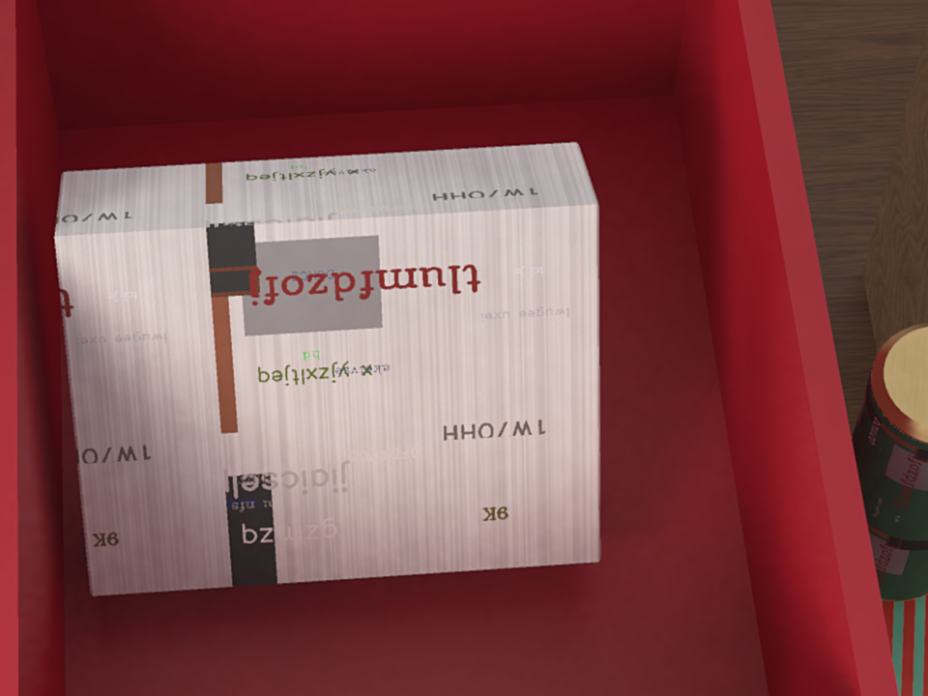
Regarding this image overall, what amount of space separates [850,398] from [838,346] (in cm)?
4.9

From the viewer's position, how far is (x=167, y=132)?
1236mm

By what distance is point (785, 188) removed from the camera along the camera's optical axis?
1.024 meters

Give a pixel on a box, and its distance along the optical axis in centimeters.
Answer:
(333, 365), 104.5 centimeters

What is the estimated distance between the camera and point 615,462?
115.3cm

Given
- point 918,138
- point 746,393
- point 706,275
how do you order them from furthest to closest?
point 918,138, point 706,275, point 746,393

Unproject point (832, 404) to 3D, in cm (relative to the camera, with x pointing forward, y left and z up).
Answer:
(97.6, -12.9, -2.0)

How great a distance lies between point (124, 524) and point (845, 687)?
291 mm

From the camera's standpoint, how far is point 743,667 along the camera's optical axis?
1105mm

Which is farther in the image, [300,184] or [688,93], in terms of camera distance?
[688,93]

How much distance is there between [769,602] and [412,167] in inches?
8.59

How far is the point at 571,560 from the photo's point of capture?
42.96 inches

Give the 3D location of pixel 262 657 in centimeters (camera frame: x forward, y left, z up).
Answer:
(110.3, 8.0, -12.2)

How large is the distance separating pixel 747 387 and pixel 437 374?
5.24 inches

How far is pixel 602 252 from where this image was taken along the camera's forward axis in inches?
47.56

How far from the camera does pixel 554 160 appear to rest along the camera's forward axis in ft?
3.488

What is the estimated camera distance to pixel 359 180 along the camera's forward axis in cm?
105.1

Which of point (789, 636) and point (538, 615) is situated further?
point (538, 615)
